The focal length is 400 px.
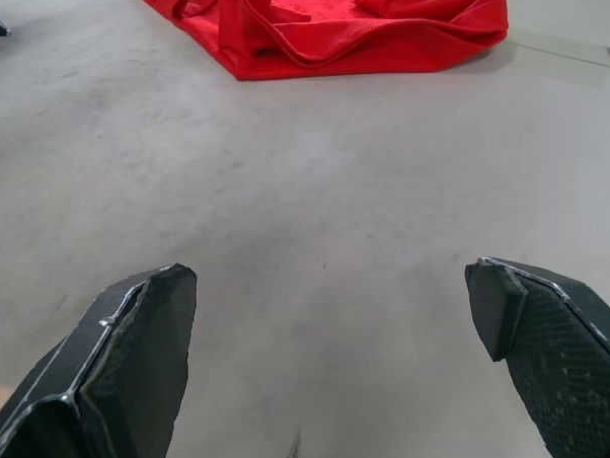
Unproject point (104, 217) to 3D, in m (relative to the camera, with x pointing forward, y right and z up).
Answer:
(0.168, -0.086, 0.005)

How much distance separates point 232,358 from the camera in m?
0.122

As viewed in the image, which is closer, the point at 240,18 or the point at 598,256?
the point at 598,256

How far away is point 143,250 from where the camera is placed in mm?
154

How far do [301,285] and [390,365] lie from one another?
1.62 inches

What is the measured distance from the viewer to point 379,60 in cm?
24.5

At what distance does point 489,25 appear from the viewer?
24.1 cm

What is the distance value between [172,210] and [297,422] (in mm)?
102

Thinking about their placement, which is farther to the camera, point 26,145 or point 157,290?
point 26,145

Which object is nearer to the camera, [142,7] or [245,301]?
[245,301]

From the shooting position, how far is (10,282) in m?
0.147

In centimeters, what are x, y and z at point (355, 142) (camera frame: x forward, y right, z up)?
(20.1, 2.5, 4.4)

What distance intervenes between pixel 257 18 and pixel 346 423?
21.7 centimetres

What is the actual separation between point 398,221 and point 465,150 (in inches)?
2.36

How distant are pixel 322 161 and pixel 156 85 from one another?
127mm

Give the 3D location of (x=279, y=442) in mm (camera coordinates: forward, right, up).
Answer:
(103, -7, -56)

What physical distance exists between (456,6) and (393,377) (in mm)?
243

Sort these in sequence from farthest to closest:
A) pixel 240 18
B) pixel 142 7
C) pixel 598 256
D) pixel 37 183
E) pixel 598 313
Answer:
pixel 142 7, pixel 240 18, pixel 37 183, pixel 598 256, pixel 598 313

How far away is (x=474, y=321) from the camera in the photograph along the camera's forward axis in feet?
0.321

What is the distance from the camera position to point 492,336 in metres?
0.087

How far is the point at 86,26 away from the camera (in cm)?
32.1

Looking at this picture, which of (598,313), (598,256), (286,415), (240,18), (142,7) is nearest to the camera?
(598,313)

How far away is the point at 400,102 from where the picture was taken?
0.723 feet
